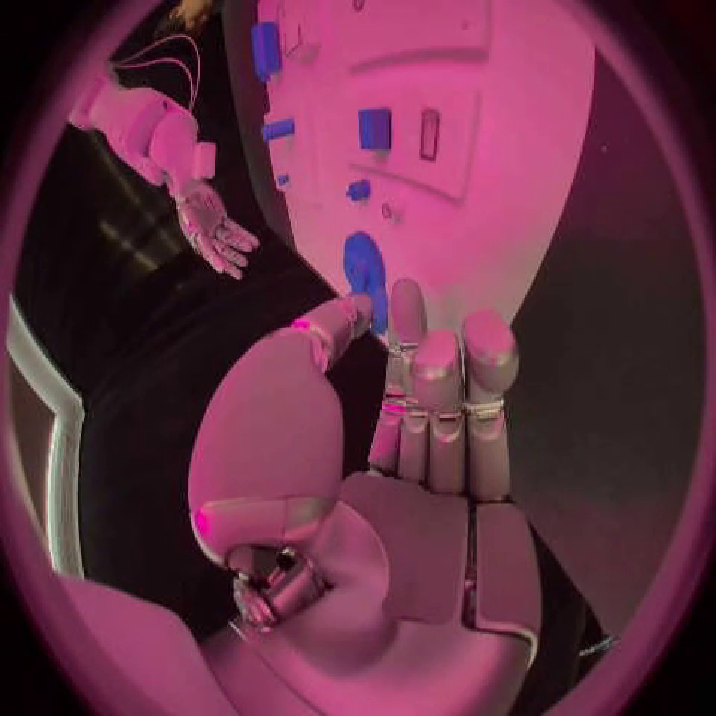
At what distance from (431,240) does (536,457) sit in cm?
17.6

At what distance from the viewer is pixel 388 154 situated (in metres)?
0.116

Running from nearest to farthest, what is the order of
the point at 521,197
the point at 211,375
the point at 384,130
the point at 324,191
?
the point at 521,197, the point at 384,130, the point at 324,191, the point at 211,375

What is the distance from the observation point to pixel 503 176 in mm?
73

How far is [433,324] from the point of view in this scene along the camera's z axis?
0.176 metres

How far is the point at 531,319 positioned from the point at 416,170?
0.339 ft

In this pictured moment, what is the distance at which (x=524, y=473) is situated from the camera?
0.509 ft

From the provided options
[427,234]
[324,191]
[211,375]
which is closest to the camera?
[427,234]

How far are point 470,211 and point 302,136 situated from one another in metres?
0.203

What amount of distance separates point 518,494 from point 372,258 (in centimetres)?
26.6

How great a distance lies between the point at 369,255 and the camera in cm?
19.3

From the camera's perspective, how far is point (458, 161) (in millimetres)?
84

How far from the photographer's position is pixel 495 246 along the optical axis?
9.7 centimetres

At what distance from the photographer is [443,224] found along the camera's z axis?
0.393ft

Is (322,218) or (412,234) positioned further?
(322,218)

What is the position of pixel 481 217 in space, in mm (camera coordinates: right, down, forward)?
(69, -65, 96)

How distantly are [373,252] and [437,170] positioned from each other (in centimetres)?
10.0

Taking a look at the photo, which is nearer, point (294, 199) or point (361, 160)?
point (361, 160)

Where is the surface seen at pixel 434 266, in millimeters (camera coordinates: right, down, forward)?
(55, -55, 145)

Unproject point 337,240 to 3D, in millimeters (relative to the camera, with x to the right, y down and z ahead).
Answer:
(-32, -118, 244)

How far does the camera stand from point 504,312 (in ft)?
0.368

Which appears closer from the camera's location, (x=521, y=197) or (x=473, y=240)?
(x=521, y=197)
